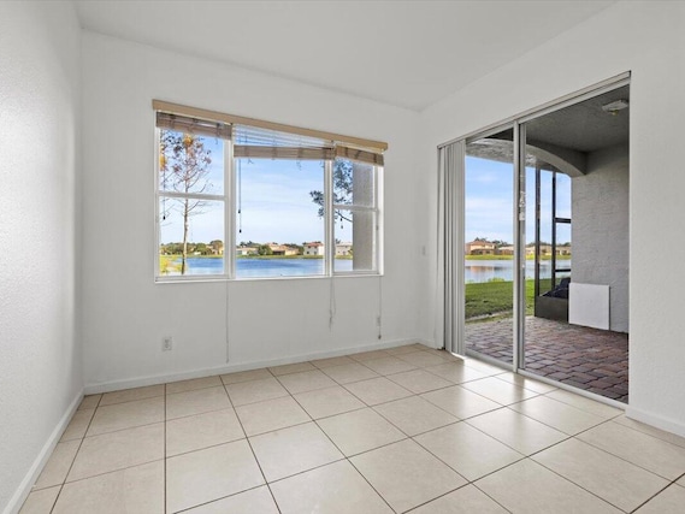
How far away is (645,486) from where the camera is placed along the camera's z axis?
5.74 feet

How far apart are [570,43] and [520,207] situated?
135 cm

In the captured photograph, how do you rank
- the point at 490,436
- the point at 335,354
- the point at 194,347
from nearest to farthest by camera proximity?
the point at 490,436 < the point at 194,347 < the point at 335,354

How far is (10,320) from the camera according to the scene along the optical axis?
56.8 inches

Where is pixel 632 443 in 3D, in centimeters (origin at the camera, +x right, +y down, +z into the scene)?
(174, 113, 215)

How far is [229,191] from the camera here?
3317 millimetres

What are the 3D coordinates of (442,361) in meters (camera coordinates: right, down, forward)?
(1.05, 1.11, 3.69)

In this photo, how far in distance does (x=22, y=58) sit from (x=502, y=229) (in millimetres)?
3802

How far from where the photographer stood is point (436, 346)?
4168mm

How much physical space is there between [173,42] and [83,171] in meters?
1.34

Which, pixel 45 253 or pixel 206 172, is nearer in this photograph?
pixel 45 253

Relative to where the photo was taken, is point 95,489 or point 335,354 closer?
point 95,489

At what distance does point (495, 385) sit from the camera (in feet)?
10.0

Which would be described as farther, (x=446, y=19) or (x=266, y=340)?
(x=266, y=340)

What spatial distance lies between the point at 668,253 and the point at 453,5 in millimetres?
2255

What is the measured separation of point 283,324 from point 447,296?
6.33 ft

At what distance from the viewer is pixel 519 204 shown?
3.38 meters

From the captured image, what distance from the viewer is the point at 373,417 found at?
2429 mm

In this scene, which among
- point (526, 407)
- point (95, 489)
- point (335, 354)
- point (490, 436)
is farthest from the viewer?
point (335, 354)

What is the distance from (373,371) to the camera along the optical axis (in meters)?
3.37

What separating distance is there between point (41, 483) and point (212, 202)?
2334mm

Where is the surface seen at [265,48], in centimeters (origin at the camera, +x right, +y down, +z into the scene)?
(-69, -185, 303)

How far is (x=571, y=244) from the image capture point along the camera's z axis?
3.03 meters
